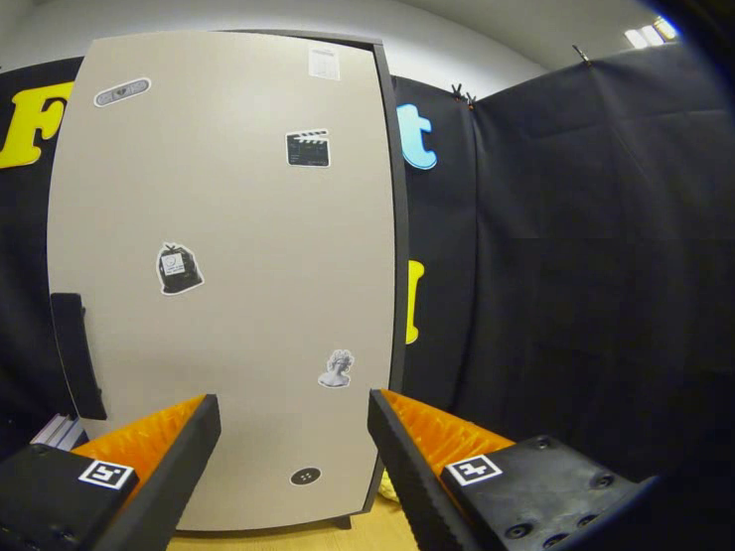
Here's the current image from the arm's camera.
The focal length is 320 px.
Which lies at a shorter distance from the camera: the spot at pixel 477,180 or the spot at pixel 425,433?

The spot at pixel 425,433

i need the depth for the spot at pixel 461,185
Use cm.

110 cm

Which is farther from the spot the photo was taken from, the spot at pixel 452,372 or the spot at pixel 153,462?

The spot at pixel 452,372

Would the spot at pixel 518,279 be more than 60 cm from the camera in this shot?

Yes

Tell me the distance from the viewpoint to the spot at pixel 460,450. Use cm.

10 cm

